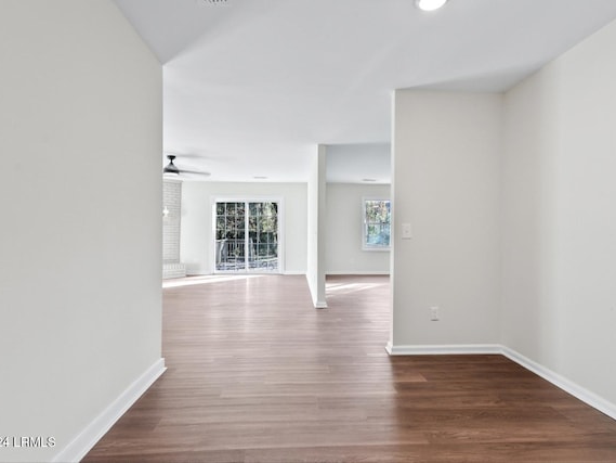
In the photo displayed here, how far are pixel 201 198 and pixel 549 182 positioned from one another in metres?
7.45

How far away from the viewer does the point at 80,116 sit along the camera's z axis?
151 cm

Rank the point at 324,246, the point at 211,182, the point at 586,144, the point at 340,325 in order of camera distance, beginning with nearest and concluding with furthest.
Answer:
the point at 586,144
the point at 340,325
the point at 324,246
the point at 211,182

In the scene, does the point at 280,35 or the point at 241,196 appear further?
the point at 241,196

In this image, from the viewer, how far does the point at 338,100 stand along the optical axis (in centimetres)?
299

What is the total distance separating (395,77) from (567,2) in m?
1.11

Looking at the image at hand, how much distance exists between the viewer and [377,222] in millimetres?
8559

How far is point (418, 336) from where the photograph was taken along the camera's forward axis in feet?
9.12

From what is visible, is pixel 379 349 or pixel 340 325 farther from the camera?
pixel 340 325

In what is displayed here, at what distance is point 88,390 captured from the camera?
61.9 inches

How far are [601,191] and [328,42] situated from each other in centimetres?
197

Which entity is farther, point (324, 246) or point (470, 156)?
point (324, 246)

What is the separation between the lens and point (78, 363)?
1.50 meters

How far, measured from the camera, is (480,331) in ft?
9.14

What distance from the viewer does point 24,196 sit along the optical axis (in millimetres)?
1204

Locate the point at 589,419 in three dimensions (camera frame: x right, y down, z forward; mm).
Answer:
(1648, 1097, 1790)

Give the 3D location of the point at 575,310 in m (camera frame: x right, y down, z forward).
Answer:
(1.80, 0.53, 2.06)

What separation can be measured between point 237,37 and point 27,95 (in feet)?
4.14

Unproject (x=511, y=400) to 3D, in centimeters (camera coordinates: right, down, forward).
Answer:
(132, 109, 199)

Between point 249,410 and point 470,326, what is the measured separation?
203cm

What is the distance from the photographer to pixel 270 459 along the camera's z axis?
1.50 meters

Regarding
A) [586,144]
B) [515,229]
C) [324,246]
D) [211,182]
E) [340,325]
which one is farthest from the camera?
[211,182]

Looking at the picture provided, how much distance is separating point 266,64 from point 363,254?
6.70 metres
